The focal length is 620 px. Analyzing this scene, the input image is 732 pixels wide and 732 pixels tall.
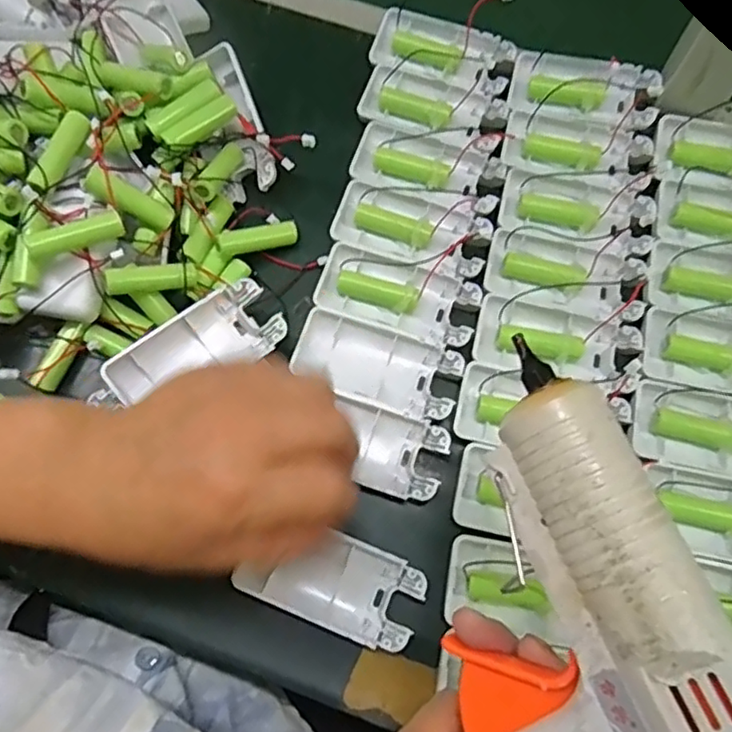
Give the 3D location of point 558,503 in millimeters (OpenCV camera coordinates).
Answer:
(65, 47, 209)

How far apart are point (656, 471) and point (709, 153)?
0.687 ft

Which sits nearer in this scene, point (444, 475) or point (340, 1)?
point (444, 475)

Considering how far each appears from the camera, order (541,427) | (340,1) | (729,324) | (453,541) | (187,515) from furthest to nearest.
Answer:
(340,1) → (729,324) → (453,541) → (187,515) → (541,427)

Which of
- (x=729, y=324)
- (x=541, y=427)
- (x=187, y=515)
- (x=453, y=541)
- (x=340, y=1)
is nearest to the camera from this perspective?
(x=541, y=427)

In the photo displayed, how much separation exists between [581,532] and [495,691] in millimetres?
77

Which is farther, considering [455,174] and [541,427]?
[455,174]

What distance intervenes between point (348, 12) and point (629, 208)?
248mm

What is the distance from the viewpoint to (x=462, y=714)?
239 millimetres

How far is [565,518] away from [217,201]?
0.281 meters

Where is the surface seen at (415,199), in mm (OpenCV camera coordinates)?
(31, -105, 388)

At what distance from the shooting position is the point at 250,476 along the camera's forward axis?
0.787 feet

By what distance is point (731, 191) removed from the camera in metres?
0.386

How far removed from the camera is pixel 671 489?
0.333m

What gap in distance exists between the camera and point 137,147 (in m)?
0.367

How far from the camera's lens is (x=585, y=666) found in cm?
20.5

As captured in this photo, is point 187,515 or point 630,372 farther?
point 630,372

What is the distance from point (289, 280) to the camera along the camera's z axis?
1.266 ft

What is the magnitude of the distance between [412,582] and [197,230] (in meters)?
0.239

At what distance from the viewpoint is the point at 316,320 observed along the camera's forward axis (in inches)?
14.53

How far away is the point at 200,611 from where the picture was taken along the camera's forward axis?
332 mm

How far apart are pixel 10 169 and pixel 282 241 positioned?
157 millimetres

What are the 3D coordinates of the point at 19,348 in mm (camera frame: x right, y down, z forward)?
(-211, -10, 376)
